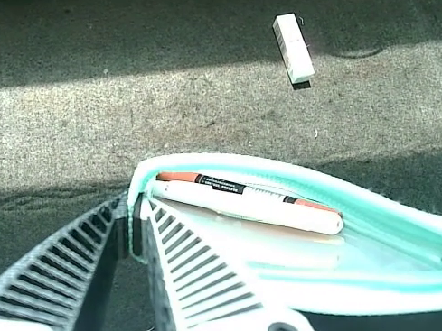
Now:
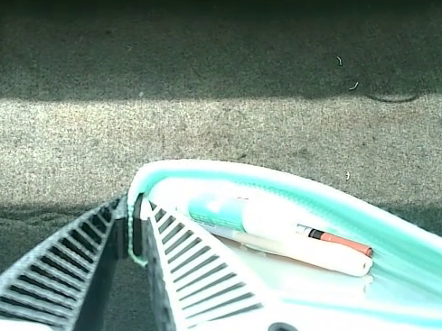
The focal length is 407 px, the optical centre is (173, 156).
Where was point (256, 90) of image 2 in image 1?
[220, 57]
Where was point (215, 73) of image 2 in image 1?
[178, 43]
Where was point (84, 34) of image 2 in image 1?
[43, 15]
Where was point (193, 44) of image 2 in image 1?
[154, 16]
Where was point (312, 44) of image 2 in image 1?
[273, 6]
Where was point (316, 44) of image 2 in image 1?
[277, 6]
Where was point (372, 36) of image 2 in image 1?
out of view
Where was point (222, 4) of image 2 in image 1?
out of view
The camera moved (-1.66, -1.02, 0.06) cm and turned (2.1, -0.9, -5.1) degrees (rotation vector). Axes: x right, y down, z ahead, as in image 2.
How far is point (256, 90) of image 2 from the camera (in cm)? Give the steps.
Same point in image 1: (220, 57)
Lens distortion: small
With the camera's turn undone = (220, 57) rotated by (-2.1, 0.9, 5.1) degrees = (234, 77)
Parallax in x = 234 - 256 = -22 px
Pixels from centre = 234 - 173 = 61 px
Depth = (focal length * move right - pixels from centre * move ahead) / parallax = (407 * (-1.66) - 61 * 0.06) / (-22) = (-675.62 - 3.66) / (-22) = -679.28 / (-22) = 30.9 cm
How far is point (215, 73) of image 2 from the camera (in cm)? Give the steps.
Same point in image 1: (178, 43)
Lens distortion: small
With the camera's turn undone = (178, 43) rotated by (-2.1, 0.9, 5.1) degrees = (194, 60)
Parallax in x = 194 - 215 = -21 px
Pixels from centre = 194 - 173 = 21 px
Depth = (focal length * move right - pixels from centre * move ahead) / parallax = (407 * (-1.66) - 21 * 0.06) / (-21) = (-675.62 - 1.26) / (-21) = -676.88 / (-21) = 32.2 cm
